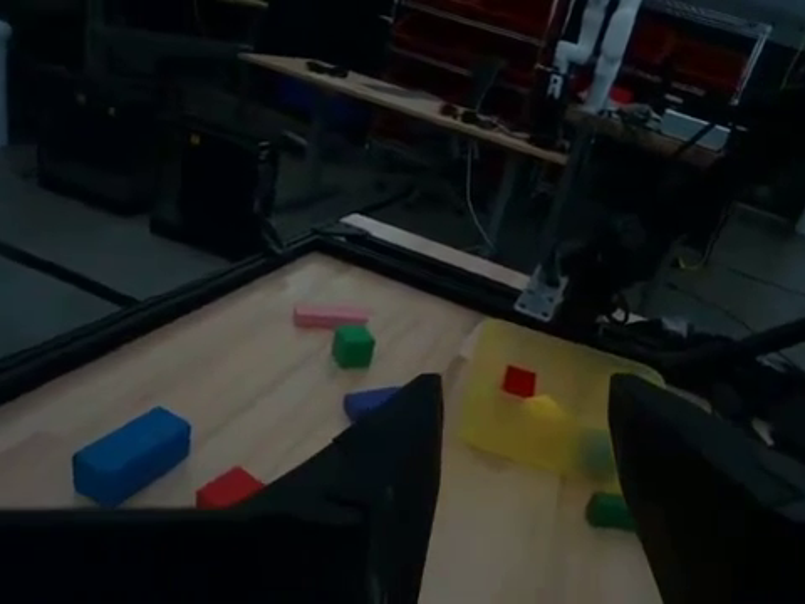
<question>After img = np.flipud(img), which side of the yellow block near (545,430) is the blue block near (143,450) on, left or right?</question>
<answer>Left.</answer>
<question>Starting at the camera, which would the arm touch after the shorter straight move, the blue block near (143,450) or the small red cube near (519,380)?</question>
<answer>The blue block.</answer>
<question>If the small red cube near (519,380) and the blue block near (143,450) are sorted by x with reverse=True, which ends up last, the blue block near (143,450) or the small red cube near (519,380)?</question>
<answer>The blue block.</answer>
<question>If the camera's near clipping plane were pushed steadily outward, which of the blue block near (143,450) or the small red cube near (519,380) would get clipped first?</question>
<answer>The blue block.</answer>
